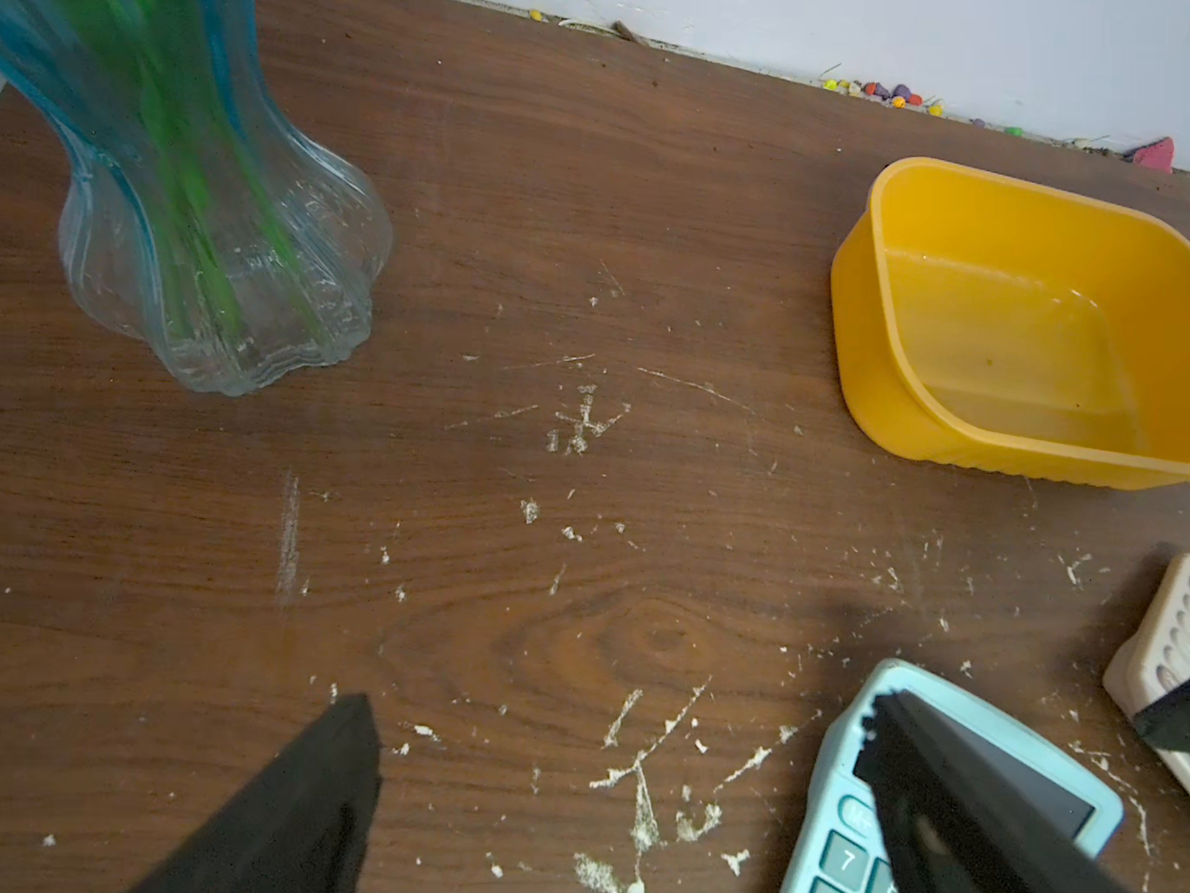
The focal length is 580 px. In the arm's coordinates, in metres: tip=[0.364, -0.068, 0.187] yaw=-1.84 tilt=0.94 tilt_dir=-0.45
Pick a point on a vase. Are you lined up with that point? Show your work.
Vase: pixel (225, 232)
Spot straight below the gripper: (517, 705)
Offset right in the image ≈ -0.117 m
Offset up in the image ≈ 0.137 m
Image right, in the arm's axes = (cos(yaw), sin(yaw)) = (cos(-1.84), sin(-1.84)) = (-0.266, -0.964)
Image up, in the arm's axes = (-sin(yaw), cos(yaw)) = (0.964, -0.266)
Move = offset right · image right + offset up · image up = -0.117 · (-0.266, -0.964) + 0.137 · (0.964, -0.266) = (0.163, 0.076) m
Target = tip + move = (0.364, -0.068) + (0.163, 0.076) = (0.527, 0.008) m
Length of the move = √(0.163² + 0.076²) = 0.180 m
Lined up (within 0.02 m)? 0.180 ≥ 0.02, so no
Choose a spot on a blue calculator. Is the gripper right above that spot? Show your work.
Blue calculator: pixel (838, 883)
Spot straight below the gripper: (517, 705)
Offset right in the image ≈ 0.131 m
Offset up in the image ≈ -0.061 m
Image right, in the arm's axes = (cos(yaw), sin(yaw)) = (cos(-1.84), sin(-1.84)) = (-0.266, -0.964)
Image up, in the arm's axes = (-sin(yaw), cos(yaw)) = (0.964, -0.266)
Move = offset right · image right + offset up · image up = 0.131 · (-0.266, -0.964) + (-0.061) · (0.964, -0.266) = (-0.094, -0.110) m
Target = tip + move = (0.364, -0.068) + (-0.094, -0.110) = (0.270, -0.178) m
Length of the move = √((-0.094)² + (-0.110)²) = 0.145 m
Lined up (within 0.02 m)? 0.145 ≥ 0.02, so no
